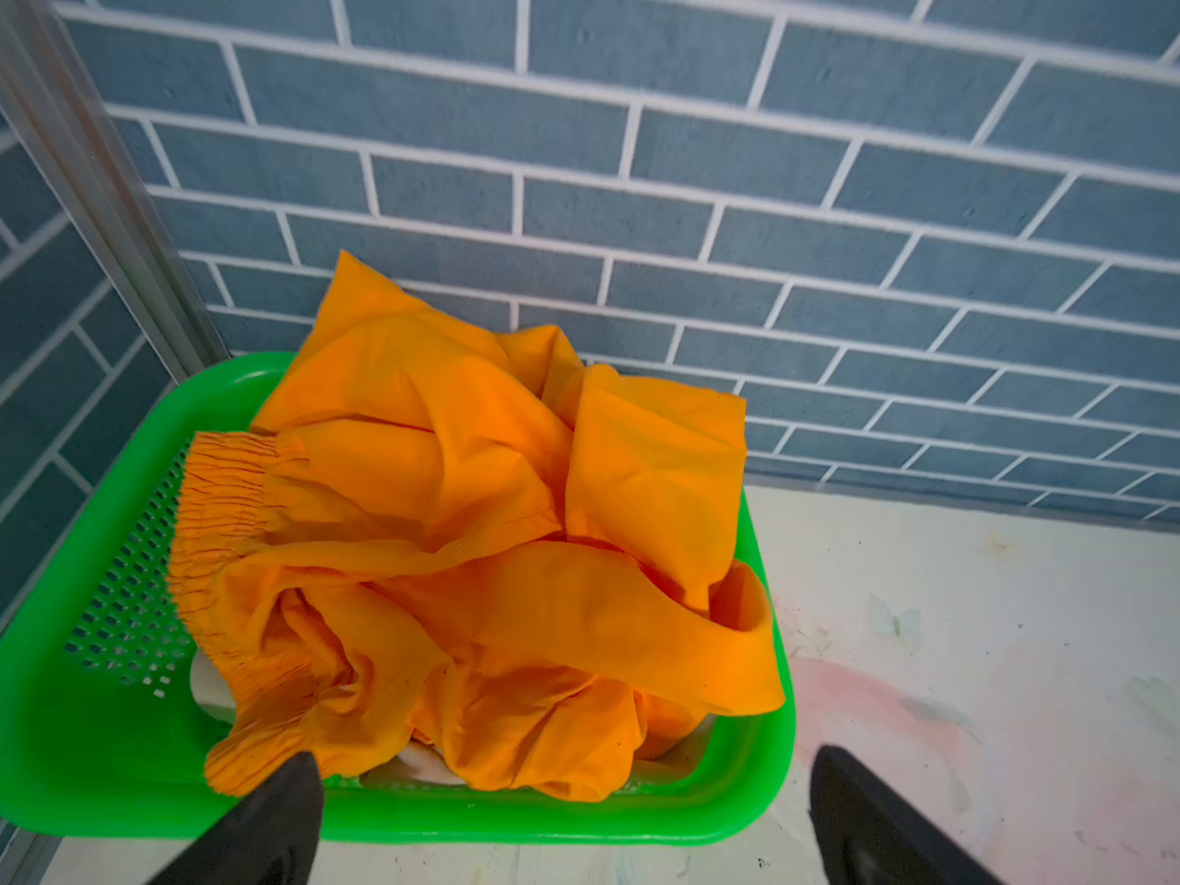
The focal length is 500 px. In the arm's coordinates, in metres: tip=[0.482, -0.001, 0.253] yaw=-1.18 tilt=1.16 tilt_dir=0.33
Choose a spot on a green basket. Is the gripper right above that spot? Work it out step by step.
Green basket: at (67, 765)
Where the gripper would land: (504, 873)
Gap right in the image ≈ -0.199 m
Gap up in the image ≈ 0.032 m
Image right, in the arm's axes = (cos(yaw), sin(yaw)) = (cos(-1.18), sin(-1.18)) = (0.381, -0.925)
Image up, in the arm's axes = (-sin(yaw), cos(yaw)) = (0.925, 0.381)
Move = gap right × image right + gap up × image up = -0.199 × (0.381, -0.925) + 0.032 × (0.925, 0.381) = (-0.046, 0.196) m
New position = tip + move = (0.482, -0.001) + (-0.046, 0.196) = (0.436, 0.195) m
Distance to move = √((-0.046)² + 0.196²) = 0.201 m
Lined up (within 0.02 m)? 0.201 ≥ 0.02, so no
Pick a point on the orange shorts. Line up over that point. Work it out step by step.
Orange shorts: at (487, 536)
Where the gripper would land: (504, 873)
Gap right in the image ≈ -0.022 m
Gap up in the image ≈ 0.118 m
Image right, in the arm's axes = (cos(yaw), sin(yaw)) = (cos(-1.18), sin(-1.18)) = (0.381, -0.925)
Image up, in the arm's axes = (-sin(yaw), cos(yaw)) = (0.925, 0.381)
Move = gap right × image right + gap up × image up = -0.022 × (0.381, -0.925) + 0.118 × (0.925, 0.381) = (0.101, 0.065) m
New position = tip + move = (0.482, -0.001) + (0.101, 0.065) = (0.583, 0.064) m
Distance to move = √(0.101² + 0.065²) = 0.120 m
Lined up already (within 0.02 m)? 0.120 ≥ 0.02, so no
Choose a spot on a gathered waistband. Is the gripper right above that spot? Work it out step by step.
Gathered waistband: at (218, 492)
Where the gripper would land: (504, 873)
Gap right in the image ≈ -0.160 m
Gap up in the image ≈ 0.139 m
Image right, in the arm's axes = (cos(yaw), sin(yaw)) = (cos(-1.18), sin(-1.18)) = (0.381, -0.925)
Image up, in the arm's axes = (-sin(yaw), cos(yaw)) = (0.925, 0.381)
Move = gap right × image right + gap up × image up = -0.160 × (0.381, -0.925) + 0.139 × (0.925, 0.381) = (0.068, 0.201) m
New position = tip + move = (0.482, -0.001) + (0.068, 0.201) = (0.550, 0.200) m
Distance to move = √(0.068² + 0.201²) = 0.212 m
Lined up (within 0.02 m)? 0.212 ≥ 0.02, so no
